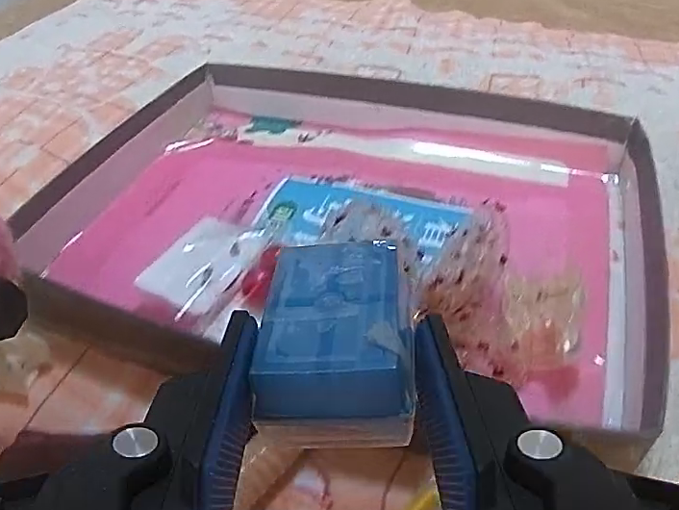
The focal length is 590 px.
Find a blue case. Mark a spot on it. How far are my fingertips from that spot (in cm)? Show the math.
Where the fingertips would meet: pixel (340, 348), depth ≈ 12.9 cm
Blue case: pixel (330, 335), depth ≈ 11.0 cm
Ahead = object depth - fingertip depth = 11.0 - 12.9 = -1.9 cm
Right of the fingertips ≈ -0.2 cm
Down from the fingertips ≈ -0.8 cm
Straight-line distance = sqrt(ahead^2 + right^2 + down^2) = sqrt((-1.9)^2 + (-0.2)^2 + (-0.8)^2) = 2.1 cm
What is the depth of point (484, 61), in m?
0.481
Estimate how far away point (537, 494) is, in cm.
7.0
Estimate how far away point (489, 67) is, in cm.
47.0
